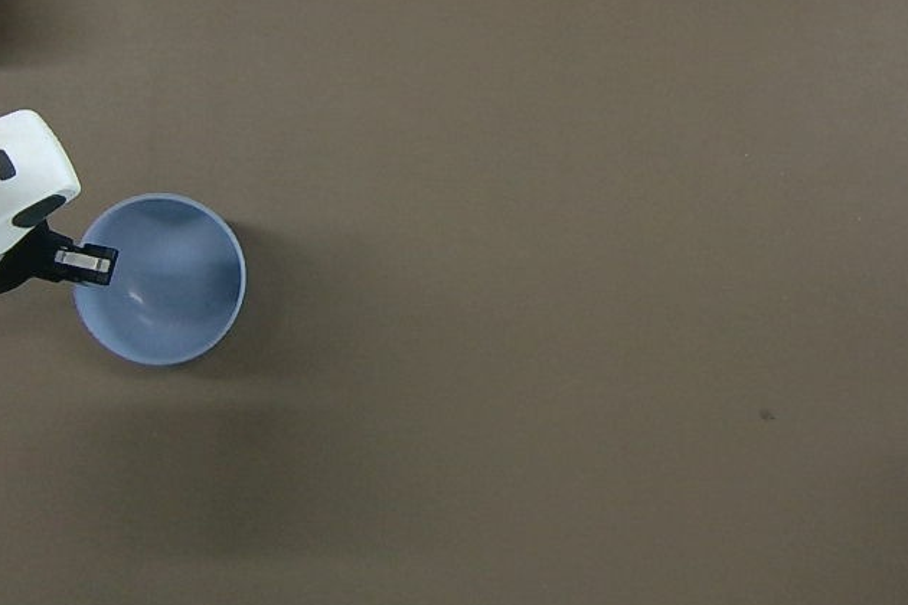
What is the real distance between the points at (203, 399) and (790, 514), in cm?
50.3
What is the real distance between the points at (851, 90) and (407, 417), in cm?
47.7
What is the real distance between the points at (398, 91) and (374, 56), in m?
0.04
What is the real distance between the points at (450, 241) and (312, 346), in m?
0.15
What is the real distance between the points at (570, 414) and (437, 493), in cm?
12.9
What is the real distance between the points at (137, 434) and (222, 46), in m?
0.34
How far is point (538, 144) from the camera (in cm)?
86.2
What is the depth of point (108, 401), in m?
0.84
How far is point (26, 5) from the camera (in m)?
0.88
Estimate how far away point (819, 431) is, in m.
0.84
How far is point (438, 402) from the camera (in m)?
0.84
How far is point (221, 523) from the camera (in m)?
0.82
